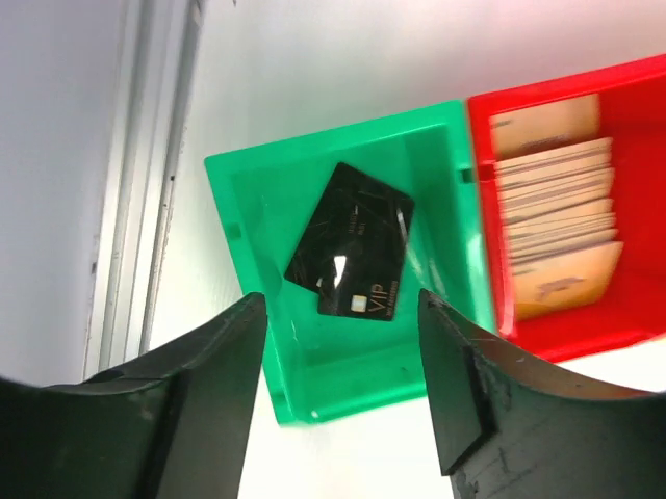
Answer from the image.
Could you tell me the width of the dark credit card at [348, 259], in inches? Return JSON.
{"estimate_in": 2.7}

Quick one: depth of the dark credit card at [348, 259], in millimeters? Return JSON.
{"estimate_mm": 268}

